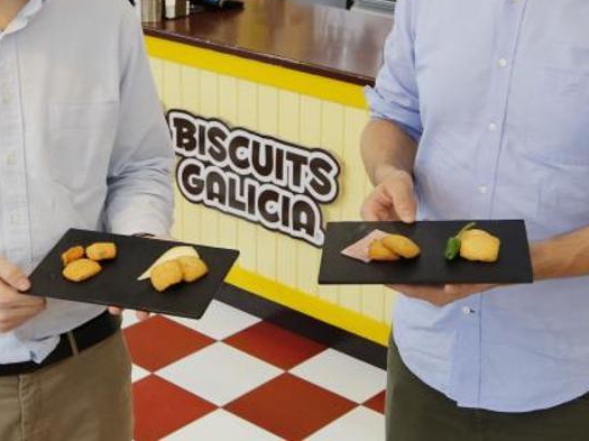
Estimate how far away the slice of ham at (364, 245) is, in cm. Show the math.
Edges: (349, 257), (388, 233)
Actual span ≈ 7.1 cm
Apparent span = √((388 - 349)² + (257 - 233)²) = 46 px
Focal length ≈ 1160 px
Depth = focal length · actual span / apparent span = 1160 · 7.1 / 46 = 179.0 cm
